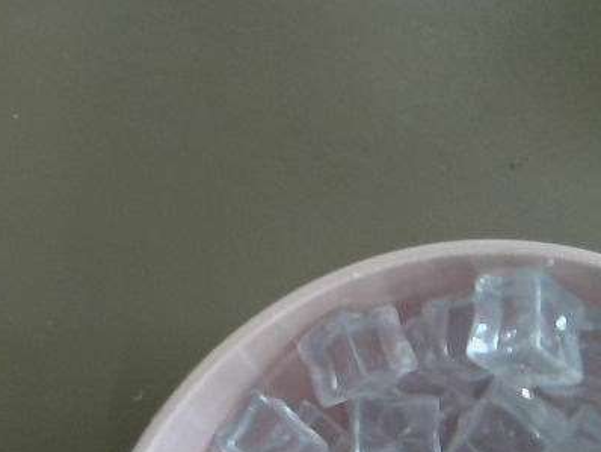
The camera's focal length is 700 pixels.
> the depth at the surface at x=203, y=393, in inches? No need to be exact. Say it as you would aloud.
seven inches
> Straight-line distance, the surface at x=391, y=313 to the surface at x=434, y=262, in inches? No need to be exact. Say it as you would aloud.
one inch
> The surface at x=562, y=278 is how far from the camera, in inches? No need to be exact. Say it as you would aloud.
seven inches
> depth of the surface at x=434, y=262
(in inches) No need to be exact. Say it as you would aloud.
seven inches
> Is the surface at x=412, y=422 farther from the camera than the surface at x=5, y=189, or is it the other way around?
the surface at x=5, y=189
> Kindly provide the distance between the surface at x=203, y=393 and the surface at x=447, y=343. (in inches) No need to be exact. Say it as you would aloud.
three inches
